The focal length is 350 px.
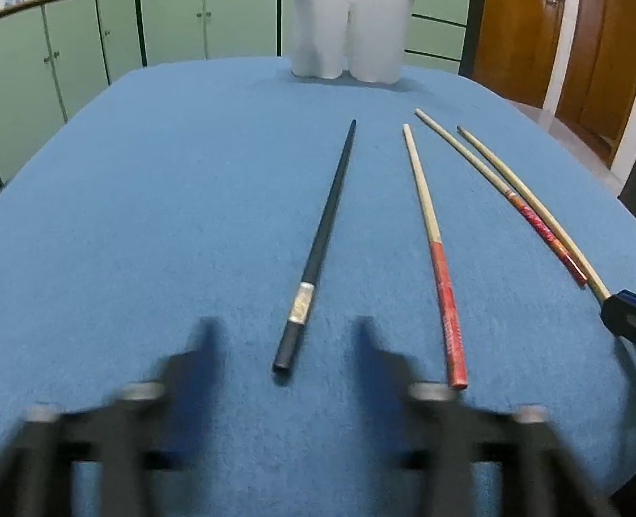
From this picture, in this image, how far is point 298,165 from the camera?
226mm

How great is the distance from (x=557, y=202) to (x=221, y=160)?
258 millimetres

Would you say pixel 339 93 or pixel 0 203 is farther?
pixel 339 93

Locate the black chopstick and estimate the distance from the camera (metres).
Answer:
[319, 244], 0.167 metres

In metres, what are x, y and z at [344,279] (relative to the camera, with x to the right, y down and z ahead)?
(0.012, 0.009, 0.156)

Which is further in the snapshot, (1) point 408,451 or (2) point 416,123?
(2) point 416,123

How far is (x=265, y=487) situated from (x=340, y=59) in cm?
43.1

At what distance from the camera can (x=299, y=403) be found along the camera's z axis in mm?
113

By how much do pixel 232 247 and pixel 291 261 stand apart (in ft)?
0.099

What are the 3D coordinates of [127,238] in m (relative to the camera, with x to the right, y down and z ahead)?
(-0.101, -0.010, 0.165)

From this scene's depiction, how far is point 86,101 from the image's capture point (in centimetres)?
138.2

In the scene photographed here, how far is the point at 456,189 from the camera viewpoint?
220 millimetres

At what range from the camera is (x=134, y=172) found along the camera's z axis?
0.698ft

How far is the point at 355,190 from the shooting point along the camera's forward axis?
0.685 ft

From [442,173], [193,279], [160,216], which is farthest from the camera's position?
[442,173]

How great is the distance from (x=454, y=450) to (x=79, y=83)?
1953 millimetres

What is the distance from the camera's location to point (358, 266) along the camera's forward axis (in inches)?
6.38

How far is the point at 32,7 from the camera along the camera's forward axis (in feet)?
2.560
